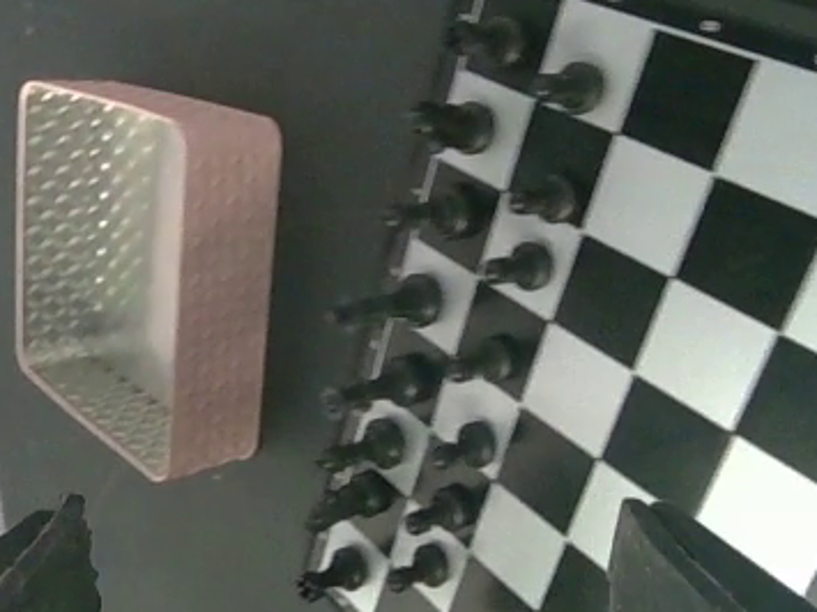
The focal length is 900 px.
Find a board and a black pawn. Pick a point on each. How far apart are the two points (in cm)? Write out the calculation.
Board: pixel (799, 327), depth ≈ 22.8 cm
Black pawn: pixel (344, 571), depth ≈ 36.2 cm
Gap across the image ≈ 15.9 cm
Depth gap = 36.2 − 22.8 = 13.4 cm
Distance = √(gap across the image² + depth gap²) = √(15.9² + 13.4²) = 20.8 cm
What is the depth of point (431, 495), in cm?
33.3
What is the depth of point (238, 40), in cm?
42.4
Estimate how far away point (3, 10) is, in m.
0.632
